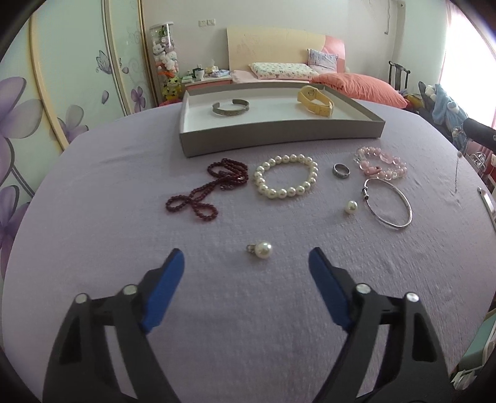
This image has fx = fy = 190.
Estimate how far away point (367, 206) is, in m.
0.171
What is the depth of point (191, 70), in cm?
168.8
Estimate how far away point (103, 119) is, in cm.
83.8
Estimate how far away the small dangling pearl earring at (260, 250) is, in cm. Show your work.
Physical size: about 1.7 cm
Opposite edges: (251, 253), (272, 248)
Apparent size = sqrt((272 - 251)^2 + (253 - 248)^2) = 22 px
Distance from the camera = focal length * physical size / apparent size = 190 * 1.7 / 22 = 14.7 cm
